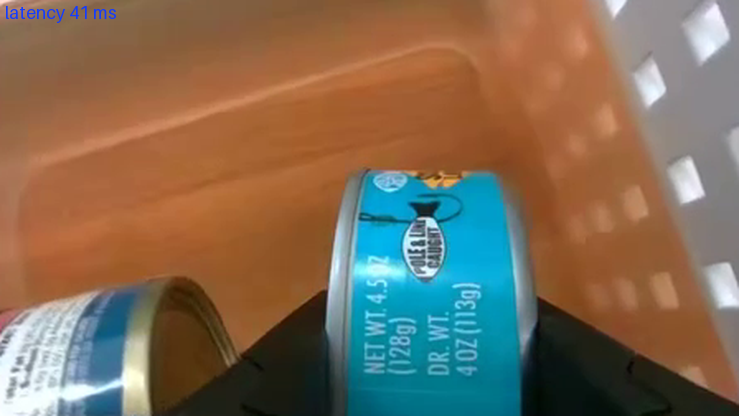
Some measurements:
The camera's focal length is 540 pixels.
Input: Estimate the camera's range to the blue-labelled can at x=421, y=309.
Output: 3.3 in from the camera.
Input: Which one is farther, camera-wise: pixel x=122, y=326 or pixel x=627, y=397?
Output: pixel x=122, y=326
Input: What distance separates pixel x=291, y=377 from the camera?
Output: It's roughly 2.7 in from the lens.
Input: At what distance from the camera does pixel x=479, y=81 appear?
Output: I'd estimate 7.0 in.
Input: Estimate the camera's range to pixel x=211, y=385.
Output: It's about 2.6 in away.
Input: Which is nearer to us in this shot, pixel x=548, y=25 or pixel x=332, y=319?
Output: Pixel x=332, y=319 is the nearer one.
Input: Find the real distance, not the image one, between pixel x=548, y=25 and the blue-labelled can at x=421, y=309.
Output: It comes to 3.6 in.
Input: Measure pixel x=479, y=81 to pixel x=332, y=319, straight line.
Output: The distance is about 4.7 in.
